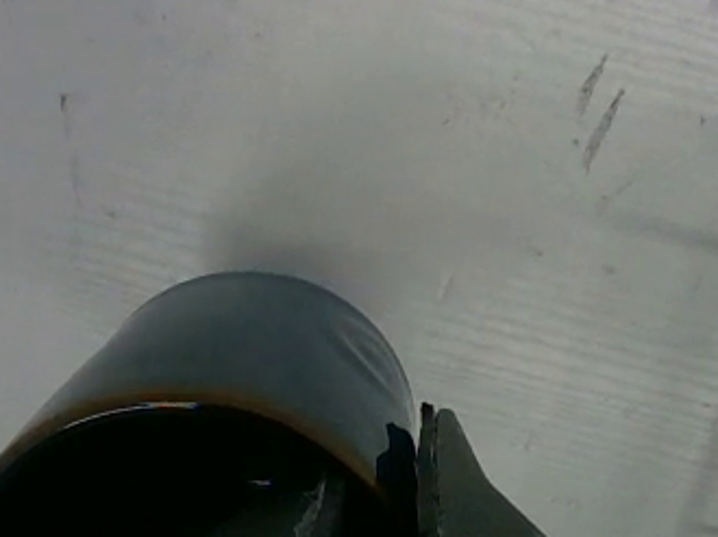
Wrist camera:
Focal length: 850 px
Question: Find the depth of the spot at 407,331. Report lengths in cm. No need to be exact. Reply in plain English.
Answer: The spot at 407,331 sits 22 cm from the camera.

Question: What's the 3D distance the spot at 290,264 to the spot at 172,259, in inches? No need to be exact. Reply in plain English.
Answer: As the crow flies, the spot at 290,264 to the spot at 172,259 is 1 in.

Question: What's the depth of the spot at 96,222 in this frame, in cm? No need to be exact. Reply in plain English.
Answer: The spot at 96,222 has a depth from the camera of 21 cm.

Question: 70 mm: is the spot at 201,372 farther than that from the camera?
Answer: yes

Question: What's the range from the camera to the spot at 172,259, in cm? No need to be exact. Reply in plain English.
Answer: The spot at 172,259 lies at roughly 21 cm from the camera.

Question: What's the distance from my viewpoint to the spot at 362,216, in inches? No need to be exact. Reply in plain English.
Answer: The spot at 362,216 lies at roughly 8 in from the camera.

